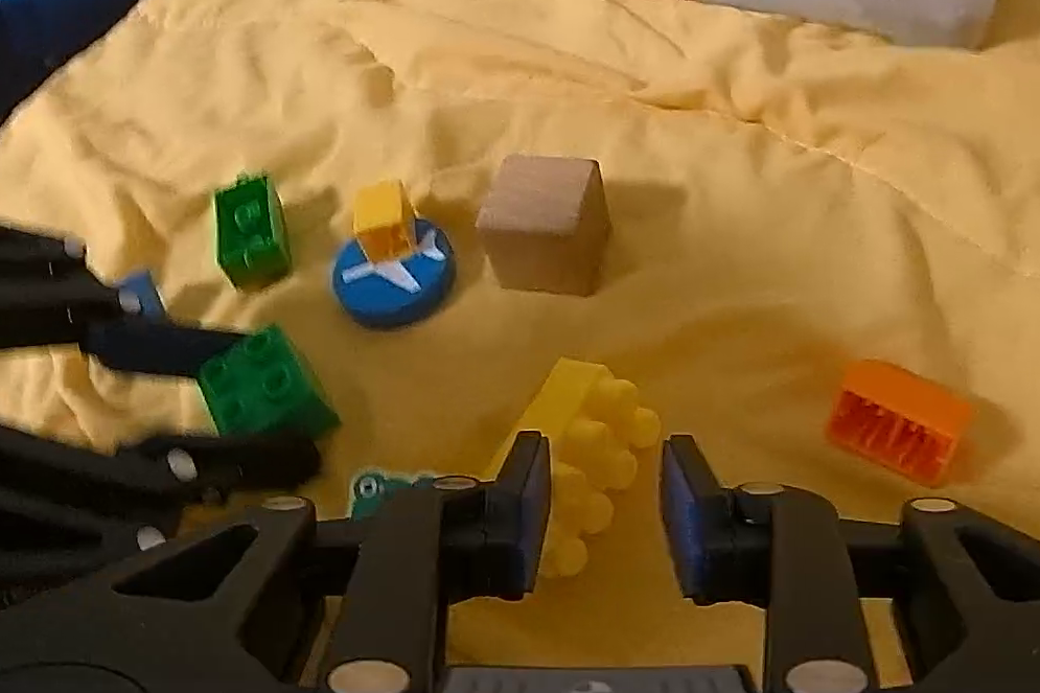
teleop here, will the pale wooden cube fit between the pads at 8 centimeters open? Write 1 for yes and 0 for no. 1
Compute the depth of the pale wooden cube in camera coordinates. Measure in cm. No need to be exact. About 21 centimeters from the camera.
